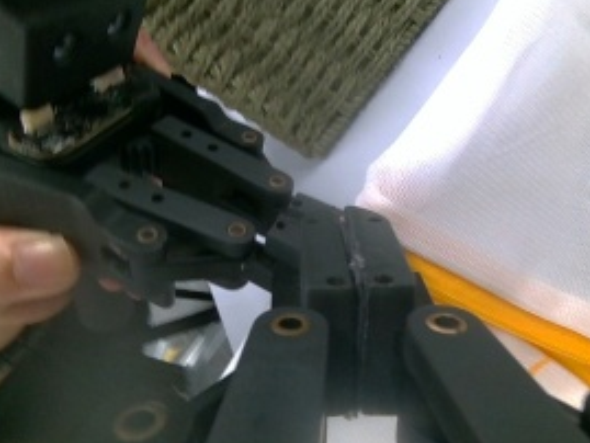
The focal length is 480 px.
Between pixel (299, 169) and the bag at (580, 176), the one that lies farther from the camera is pixel (299, 169).
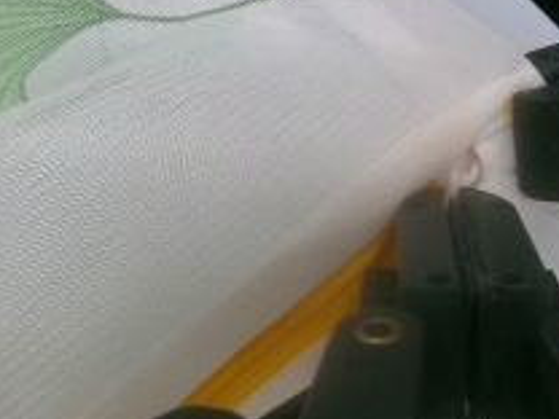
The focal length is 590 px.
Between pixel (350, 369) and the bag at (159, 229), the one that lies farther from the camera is the bag at (159, 229).
